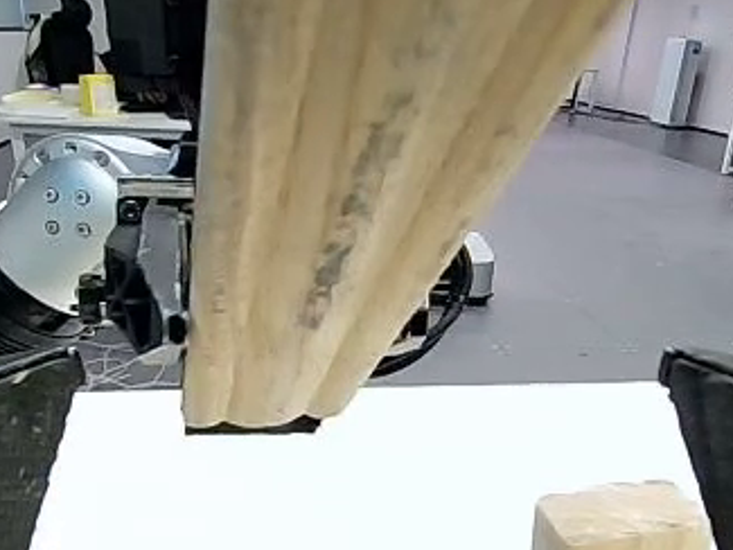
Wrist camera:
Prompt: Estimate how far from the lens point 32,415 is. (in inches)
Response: 3.4

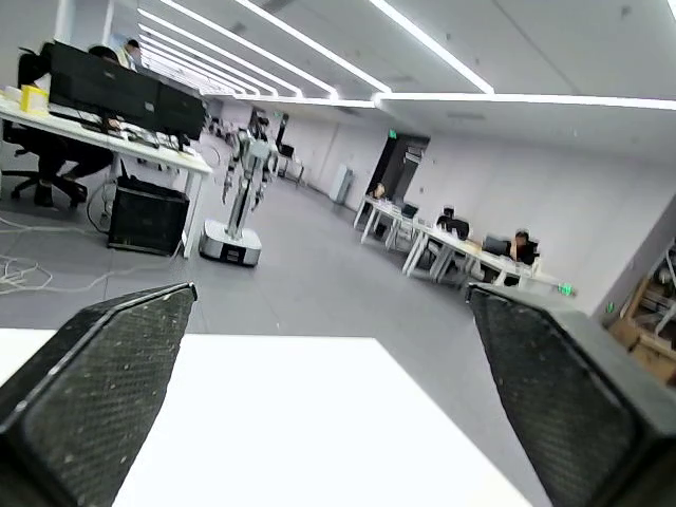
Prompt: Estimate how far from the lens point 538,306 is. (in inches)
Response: 2.6

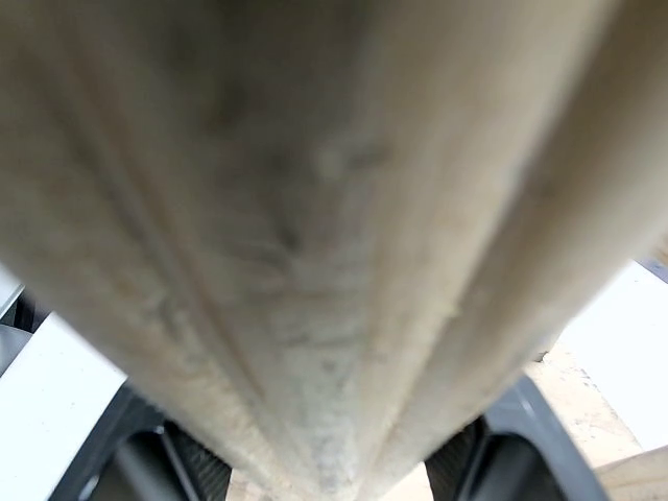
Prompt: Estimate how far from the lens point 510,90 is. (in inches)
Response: 4.2

